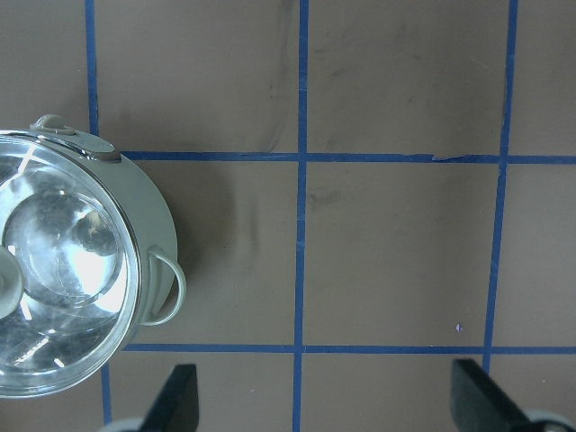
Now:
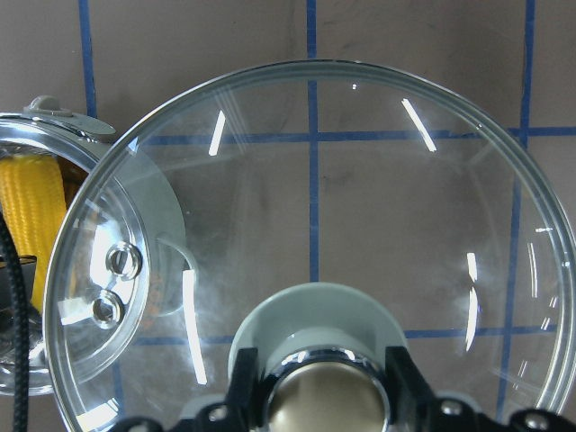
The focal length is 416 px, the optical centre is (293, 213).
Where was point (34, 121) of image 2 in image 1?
[39, 138]
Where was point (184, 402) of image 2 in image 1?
hidden
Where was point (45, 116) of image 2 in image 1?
[49, 134]
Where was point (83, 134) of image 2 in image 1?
[83, 152]
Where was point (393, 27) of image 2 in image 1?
[381, 57]
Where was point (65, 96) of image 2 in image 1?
[69, 112]
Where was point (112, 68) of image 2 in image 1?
[114, 88]
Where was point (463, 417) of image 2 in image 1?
on the gripper
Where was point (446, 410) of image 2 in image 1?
on the gripper
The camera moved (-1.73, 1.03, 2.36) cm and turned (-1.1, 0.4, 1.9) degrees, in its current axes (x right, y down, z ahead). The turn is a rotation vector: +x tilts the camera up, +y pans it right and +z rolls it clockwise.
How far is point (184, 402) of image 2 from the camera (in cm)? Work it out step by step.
In image 1: hidden, so can't triangulate
Estimated depth ≈ 25.5 cm
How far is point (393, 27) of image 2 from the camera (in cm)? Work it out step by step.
In image 1: (381, 57)
Lens distortion: small
Without the rotation = (381, 57) rotated by (1.1, -0.4, -1.9) degrees = (373, 45)
Shift in x = 373 − 393 = -20 px
Pixels from centre = 373 − 293 = 80 px
Depth = (focal length × move right − pixels from centre × move ahead) / shift = (416 × (-1.73) − 80 × 2.36) / (-20) = (-719.68 − 188.8) / (-20) = -908.48 / (-20) = 45.4 cm
